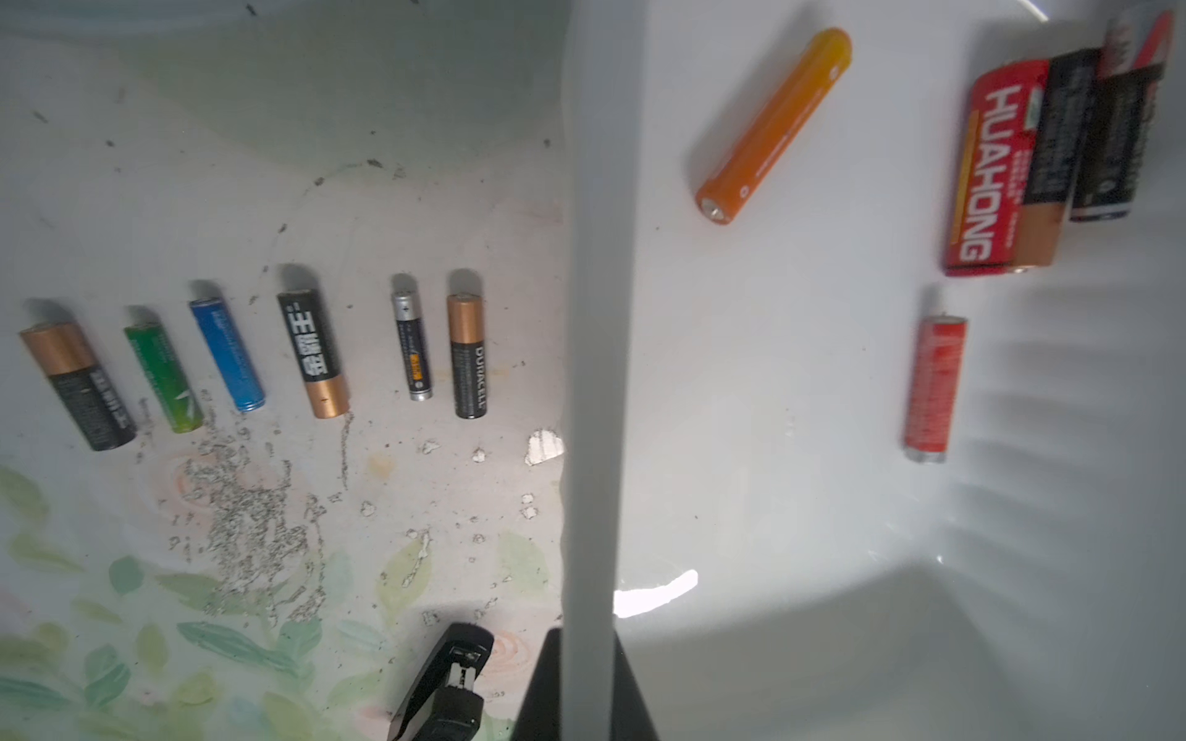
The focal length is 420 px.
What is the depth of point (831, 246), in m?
0.135
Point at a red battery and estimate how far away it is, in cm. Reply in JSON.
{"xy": [945, 330], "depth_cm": 14.7}
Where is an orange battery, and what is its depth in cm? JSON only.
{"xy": [825, 60], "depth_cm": 11.3}
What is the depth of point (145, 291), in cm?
16.6
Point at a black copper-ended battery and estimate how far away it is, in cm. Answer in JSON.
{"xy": [467, 333], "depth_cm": 16.9}
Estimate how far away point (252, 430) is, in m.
0.193
